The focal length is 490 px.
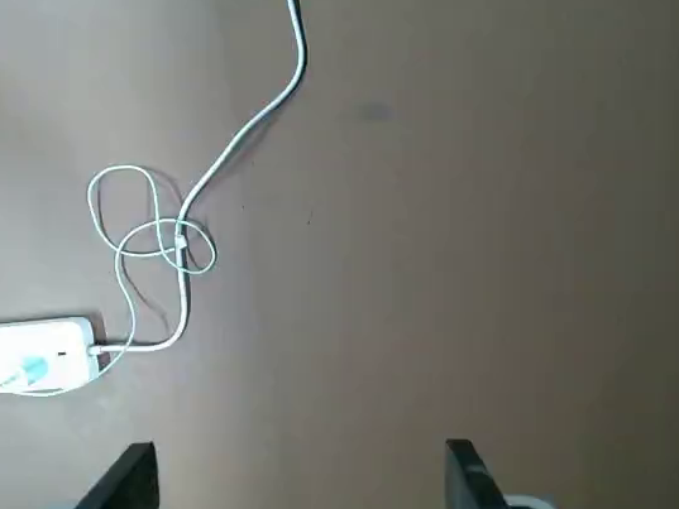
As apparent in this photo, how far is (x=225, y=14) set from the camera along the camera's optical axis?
1.963 ft

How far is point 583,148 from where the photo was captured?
2.003 ft

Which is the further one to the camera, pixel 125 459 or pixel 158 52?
pixel 158 52

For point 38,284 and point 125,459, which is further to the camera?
point 38,284

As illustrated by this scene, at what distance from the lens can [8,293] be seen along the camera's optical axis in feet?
2.092

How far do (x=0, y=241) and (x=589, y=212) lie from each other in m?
0.759

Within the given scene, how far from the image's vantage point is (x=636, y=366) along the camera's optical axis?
639 mm

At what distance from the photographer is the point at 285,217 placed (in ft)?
2.048

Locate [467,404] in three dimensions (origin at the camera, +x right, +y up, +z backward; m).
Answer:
(0.171, -0.201, -0.648)

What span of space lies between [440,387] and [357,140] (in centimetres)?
33.8

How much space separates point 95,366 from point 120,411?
72 mm

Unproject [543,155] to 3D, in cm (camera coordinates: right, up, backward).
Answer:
(25.2, 12.2, -61.2)

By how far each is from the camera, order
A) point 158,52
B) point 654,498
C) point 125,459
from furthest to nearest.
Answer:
point 654,498, point 158,52, point 125,459

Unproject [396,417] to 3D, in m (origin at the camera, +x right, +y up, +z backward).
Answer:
(0.076, -0.220, -0.651)

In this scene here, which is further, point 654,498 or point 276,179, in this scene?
point 654,498

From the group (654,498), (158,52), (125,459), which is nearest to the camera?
(125,459)

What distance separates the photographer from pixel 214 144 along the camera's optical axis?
24.21 inches

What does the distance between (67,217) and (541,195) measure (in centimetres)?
60.5

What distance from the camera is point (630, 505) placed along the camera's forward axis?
660 mm

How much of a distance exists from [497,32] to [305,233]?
13.22 inches

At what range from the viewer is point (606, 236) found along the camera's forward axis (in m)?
0.622

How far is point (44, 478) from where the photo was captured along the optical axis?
666mm

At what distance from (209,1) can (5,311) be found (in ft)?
1.575
